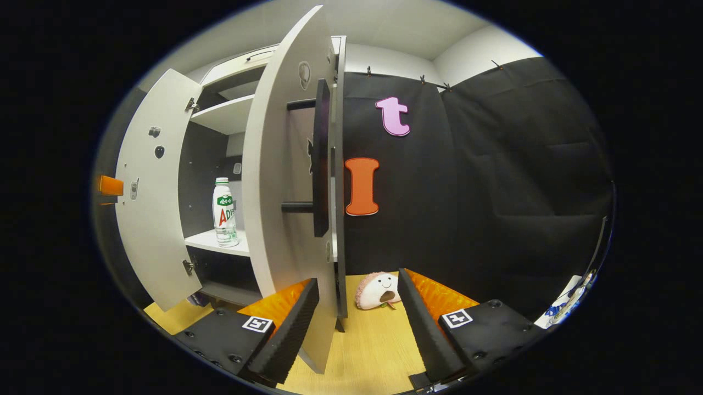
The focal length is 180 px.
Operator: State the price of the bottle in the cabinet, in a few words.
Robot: Can't tell from the photo.
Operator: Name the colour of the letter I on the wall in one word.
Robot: Orange.
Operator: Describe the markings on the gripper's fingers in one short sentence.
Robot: Each finger has a square black-and-white marker on it.
Operator: Please report the distance between the lens and the small smiling plush toy at column 380, row 291. (in inches) Tell me briefly.
Robot: 22.4 in from the camera.
Operator: What is the Euclidean distance between the surface at column 452, row 141 and the spot at column 494, row 192, in inches? Tell me briefly.
Robot: approx 17.4 in
Operator: Please tell me the depth of the bottle at column 224, row 212 as seen from the camera. (in inches) Answer in a sentence.
Robot: It's roughly 14.7 in from the lens.
